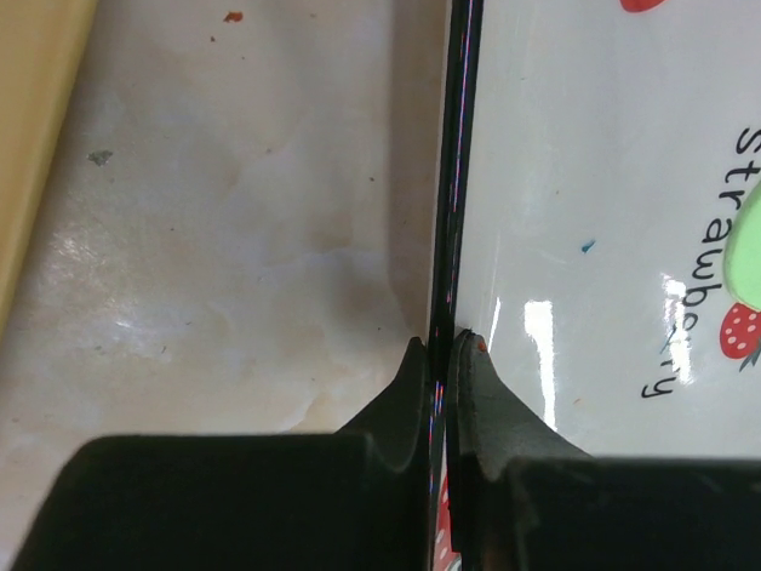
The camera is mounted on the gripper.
With the white glossy strawberry-print tray at [650, 103] as the destination, does the yellow board at [7, 36] travel closer to the camera or farther from the camera? Answer in JSON.
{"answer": "farther"}
For a robot that picked up the yellow board at [7, 36], which way would it carry it to reach the white glossy strawberry-print tray at [650, 103], left or right in the frame? Answer in JSON.
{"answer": "right"}
